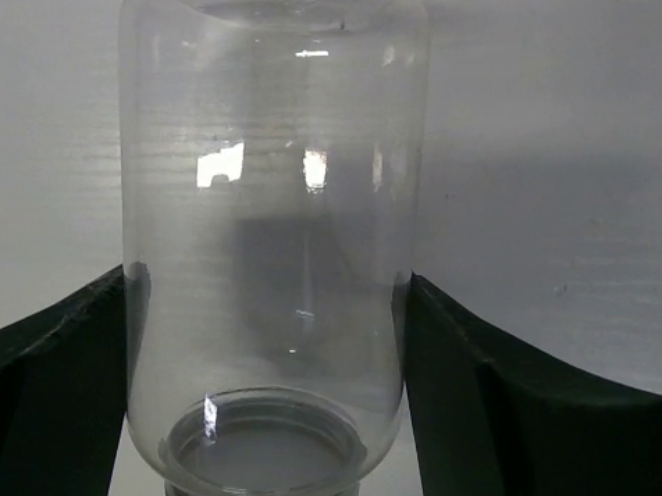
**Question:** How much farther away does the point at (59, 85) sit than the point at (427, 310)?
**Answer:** Approx. 5.7 centimeters

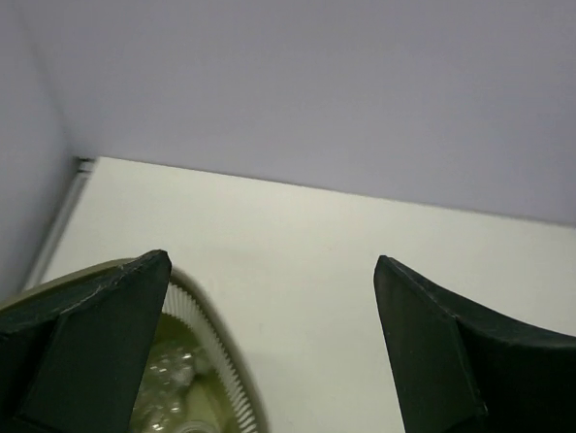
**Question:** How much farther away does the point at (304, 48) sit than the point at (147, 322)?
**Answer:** Approx. 41.9 centimeters

